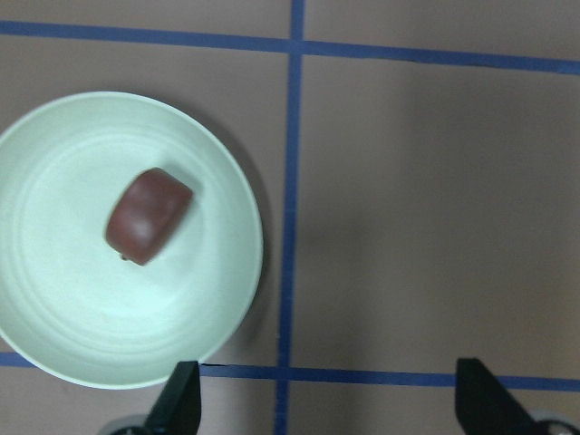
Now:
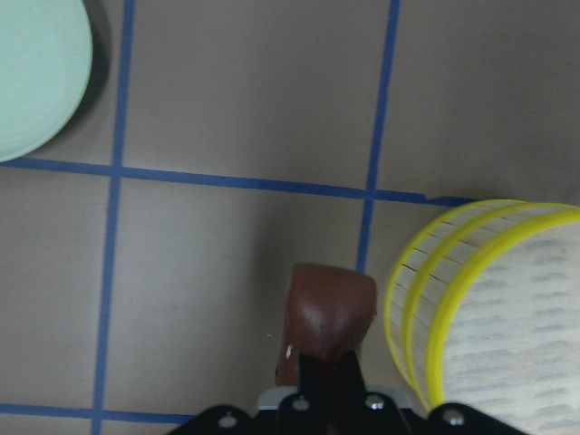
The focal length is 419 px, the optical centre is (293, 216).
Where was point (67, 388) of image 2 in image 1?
out of view
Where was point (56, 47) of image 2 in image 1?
[209, 228]
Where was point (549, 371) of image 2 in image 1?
out of view
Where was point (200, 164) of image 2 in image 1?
[383, 359]
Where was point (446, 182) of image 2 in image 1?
out of view
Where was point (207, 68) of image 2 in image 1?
[392, 242]
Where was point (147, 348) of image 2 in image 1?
out of view
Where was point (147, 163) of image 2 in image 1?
[318, 361]
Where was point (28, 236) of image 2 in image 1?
out of view
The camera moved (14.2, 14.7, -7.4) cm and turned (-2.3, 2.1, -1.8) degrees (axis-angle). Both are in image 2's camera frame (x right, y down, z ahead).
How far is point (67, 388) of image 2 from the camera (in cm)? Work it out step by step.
In image 1: out of view, so can't triangulate
Estimated depth ≈ 41.0 cm
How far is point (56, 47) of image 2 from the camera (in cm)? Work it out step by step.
In image 1: (209, 228)
Lens distortion: small
With the camera's turn undone = (209, 228) rotated by (2.3, -2.1, 1.8) degrees = (193, 208)
Parallax in y = 208 − 47 = 161 px
Pixels from centre = 208 − 216 = -8 px
Depth = (focal length × move down − pixels from centre × move ahead) / parallax = (419 × 14.7 − (-8) × (-7.4)) / 161 = (6159.3 − 59.2) / 161 = 6100.1 / 161 = 37.9 cm
